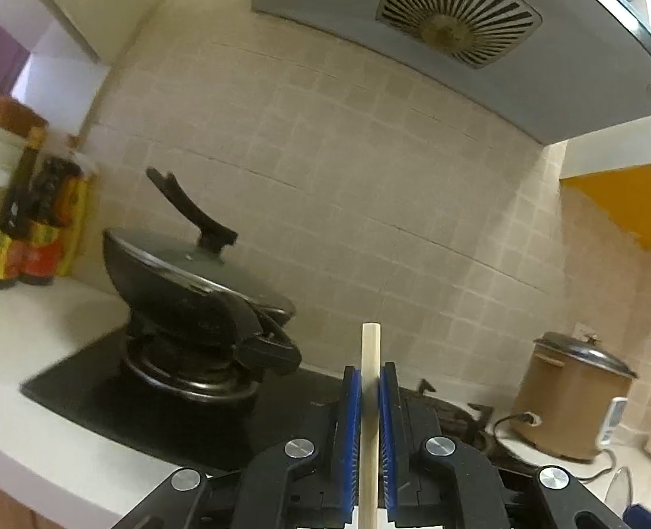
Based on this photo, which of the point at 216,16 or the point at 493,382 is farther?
the point at 493,382

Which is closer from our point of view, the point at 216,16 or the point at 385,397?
the point at 385,397

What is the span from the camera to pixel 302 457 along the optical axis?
7.8cm

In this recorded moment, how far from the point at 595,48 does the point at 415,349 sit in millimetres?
784

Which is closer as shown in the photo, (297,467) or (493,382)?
(297,467)

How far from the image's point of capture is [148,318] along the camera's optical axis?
1.373 feet

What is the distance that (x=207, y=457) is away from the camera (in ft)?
0.995

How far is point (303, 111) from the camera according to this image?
78.2 cm

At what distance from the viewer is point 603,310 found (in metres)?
0.935

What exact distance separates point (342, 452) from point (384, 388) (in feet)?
0.103

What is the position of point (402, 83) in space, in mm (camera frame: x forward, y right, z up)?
(809, 177, 452)

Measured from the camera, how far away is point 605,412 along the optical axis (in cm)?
52.4

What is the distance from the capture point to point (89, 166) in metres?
0.679

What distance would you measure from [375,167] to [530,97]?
0.433 metres

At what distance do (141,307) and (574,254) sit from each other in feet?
3.577

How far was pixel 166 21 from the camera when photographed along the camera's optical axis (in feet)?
2.355

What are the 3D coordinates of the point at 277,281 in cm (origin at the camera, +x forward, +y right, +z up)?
(79.1, -10.5, -3.7)
